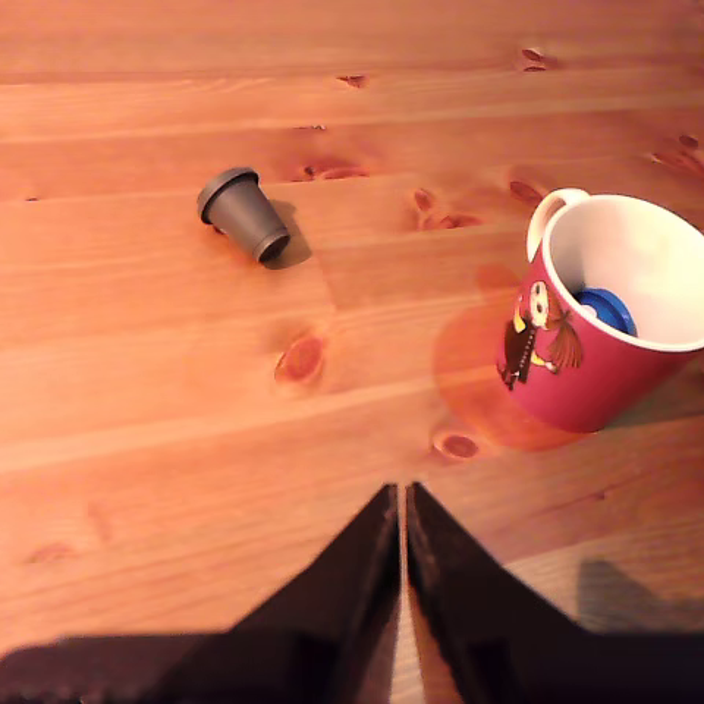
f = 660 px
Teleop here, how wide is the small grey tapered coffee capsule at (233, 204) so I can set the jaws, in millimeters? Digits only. 28
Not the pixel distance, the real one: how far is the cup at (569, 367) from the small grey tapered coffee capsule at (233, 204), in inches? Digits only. 6.8
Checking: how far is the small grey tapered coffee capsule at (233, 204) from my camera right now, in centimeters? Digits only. 31.9
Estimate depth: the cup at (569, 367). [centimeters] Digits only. 27.8
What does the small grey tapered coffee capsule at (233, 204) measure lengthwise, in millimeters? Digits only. 45
